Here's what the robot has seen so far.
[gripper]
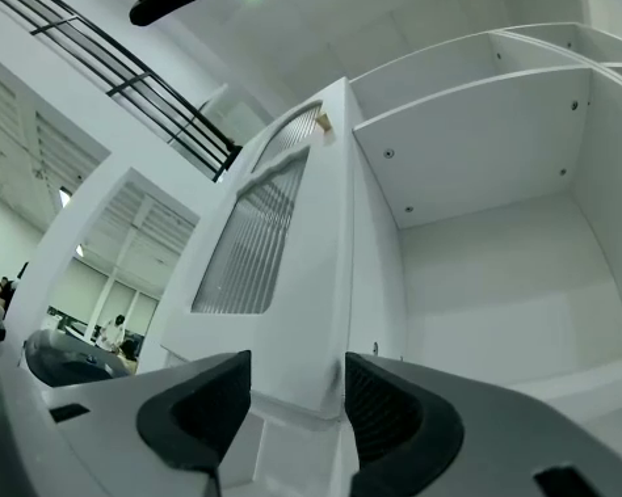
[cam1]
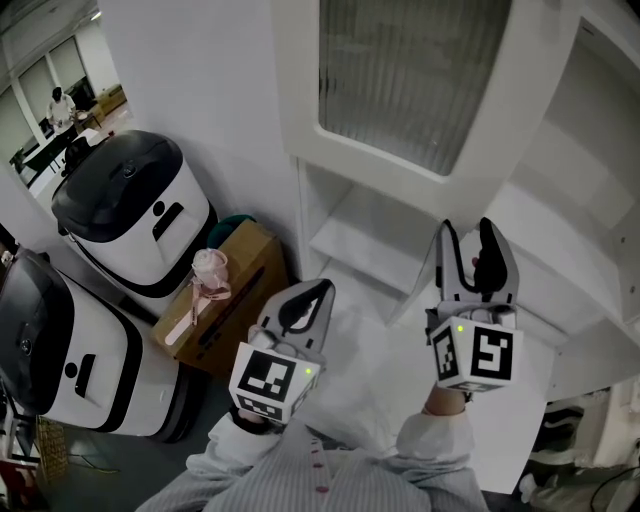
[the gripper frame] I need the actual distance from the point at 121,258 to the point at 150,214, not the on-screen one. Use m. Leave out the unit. 2.18
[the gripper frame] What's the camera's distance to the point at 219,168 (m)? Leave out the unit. 2.17
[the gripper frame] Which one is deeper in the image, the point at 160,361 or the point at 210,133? point at 210,133
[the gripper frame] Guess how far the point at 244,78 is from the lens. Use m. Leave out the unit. 2.61
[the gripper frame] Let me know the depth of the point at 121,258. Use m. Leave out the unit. 2.98
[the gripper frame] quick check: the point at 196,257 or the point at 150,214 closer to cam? point at 196,257
